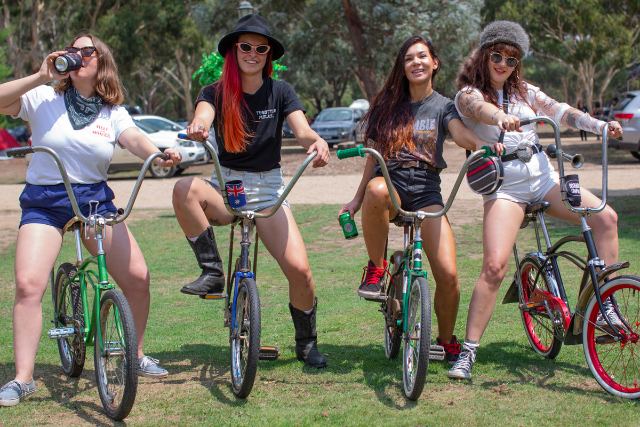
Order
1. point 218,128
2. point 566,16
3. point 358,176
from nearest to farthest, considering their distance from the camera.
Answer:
point 218,128, point 358,176, point 566,16

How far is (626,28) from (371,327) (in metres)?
36.5

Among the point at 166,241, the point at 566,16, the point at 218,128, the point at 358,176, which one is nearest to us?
the point at 218,128

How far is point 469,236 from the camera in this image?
8.96 meters

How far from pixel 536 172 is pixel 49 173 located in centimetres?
288

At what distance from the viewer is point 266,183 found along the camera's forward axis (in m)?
4.09

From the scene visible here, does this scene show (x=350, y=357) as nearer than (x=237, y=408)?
No

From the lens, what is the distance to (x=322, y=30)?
25625 mm

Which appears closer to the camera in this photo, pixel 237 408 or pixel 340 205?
pixel 237 408

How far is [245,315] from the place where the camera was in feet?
12.4

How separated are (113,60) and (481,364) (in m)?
3.00

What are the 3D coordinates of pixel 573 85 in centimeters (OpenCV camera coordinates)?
(2798, -1412, 7156)

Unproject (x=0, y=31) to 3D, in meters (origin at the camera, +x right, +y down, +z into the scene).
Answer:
(-12.95, -7.36, 26.22)

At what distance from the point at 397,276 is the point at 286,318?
168 centimetres

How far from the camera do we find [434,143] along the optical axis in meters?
4.10

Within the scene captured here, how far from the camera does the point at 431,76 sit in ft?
13.8

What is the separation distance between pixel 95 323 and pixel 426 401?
6.25ft

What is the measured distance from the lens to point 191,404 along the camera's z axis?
3.67 meters

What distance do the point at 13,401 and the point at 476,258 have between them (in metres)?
5.40

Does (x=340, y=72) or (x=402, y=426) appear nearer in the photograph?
(x=402, y=426)

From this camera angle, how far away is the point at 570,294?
575 cm

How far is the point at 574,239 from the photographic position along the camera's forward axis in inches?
151

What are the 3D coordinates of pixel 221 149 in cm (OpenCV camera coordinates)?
(-63, -41, 411)
